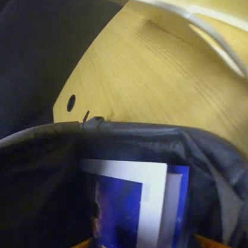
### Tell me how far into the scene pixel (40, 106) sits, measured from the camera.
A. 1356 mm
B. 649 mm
B.

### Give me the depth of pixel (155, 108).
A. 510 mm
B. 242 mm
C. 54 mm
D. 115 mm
B.

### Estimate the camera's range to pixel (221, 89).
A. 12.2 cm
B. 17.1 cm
B.

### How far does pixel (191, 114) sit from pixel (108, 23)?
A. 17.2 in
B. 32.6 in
A.

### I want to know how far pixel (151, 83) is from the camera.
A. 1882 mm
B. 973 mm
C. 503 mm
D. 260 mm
D.

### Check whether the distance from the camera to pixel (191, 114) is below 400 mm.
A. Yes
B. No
A.

